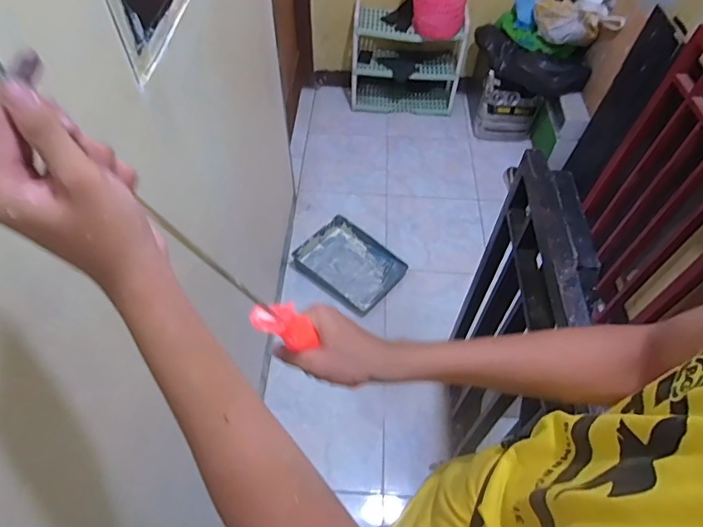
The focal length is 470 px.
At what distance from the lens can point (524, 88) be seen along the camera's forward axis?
6.799ft

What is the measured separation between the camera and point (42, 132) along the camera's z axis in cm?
25.7

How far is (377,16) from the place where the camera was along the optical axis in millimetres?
2104

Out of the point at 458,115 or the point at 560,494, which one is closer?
the point at 560,494

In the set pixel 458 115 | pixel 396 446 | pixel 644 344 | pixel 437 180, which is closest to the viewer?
pixel 644 344

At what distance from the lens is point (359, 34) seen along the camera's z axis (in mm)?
2195

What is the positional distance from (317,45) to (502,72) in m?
0.943

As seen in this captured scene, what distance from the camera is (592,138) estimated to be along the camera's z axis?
208.2 cm

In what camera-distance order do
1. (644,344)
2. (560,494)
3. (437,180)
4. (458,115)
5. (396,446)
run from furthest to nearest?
(458,115), (437,180), (396,446), (644,344), (560,494)

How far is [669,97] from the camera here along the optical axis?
132.2 centimetres

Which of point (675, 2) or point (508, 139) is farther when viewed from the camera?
point (508, 139)

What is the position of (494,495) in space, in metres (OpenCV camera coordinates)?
(0.116, 0.189, 0.384)

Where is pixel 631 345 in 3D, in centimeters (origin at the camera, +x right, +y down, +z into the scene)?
(25.6, 7.5, 43.1)

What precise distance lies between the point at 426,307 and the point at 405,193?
0.578 m

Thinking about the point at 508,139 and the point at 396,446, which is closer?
the point at 396,446

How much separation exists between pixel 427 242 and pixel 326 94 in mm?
1150

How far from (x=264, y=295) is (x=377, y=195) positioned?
0.671 meters

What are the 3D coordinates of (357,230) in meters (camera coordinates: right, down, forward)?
(0.025, -0.132, 1.888)

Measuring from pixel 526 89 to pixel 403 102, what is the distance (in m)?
0.601

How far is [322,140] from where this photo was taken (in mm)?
2285

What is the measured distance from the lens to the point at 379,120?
238.1cm

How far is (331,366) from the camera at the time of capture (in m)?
0.451

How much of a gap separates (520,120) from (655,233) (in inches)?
37.22
